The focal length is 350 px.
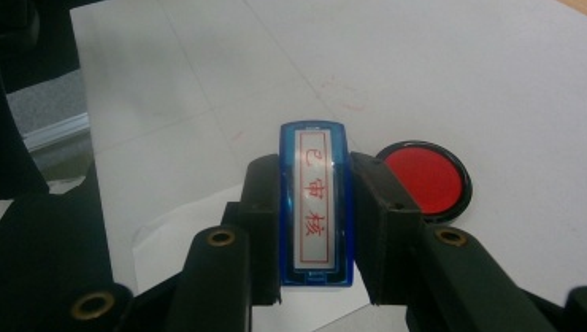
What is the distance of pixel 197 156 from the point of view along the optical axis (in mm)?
281

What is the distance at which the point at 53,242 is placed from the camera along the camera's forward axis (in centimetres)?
28.6

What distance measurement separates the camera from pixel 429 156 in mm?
254

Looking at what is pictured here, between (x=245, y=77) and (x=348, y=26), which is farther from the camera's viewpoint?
(x=348, y=26)

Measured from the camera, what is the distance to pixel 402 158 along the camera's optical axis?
255 mm

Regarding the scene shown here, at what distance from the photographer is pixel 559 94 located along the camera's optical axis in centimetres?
30.2

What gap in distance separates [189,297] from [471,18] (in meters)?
0.419

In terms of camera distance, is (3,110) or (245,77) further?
(3,110)

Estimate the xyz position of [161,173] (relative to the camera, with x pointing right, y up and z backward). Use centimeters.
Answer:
(-10.6, -0.6, -27.2)

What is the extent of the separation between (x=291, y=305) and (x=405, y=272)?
14.9cm

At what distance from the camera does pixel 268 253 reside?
76 millimetres

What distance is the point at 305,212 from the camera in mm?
89

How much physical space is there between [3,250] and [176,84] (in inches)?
8.09

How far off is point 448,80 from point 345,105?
0.100 meters

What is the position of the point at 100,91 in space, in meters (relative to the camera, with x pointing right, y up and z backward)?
(-0.191, 0.074, -0.333)

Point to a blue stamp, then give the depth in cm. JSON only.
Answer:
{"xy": [314, 202], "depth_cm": 8.9}

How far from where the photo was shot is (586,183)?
0.819 feet

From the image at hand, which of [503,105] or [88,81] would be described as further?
[88,81]
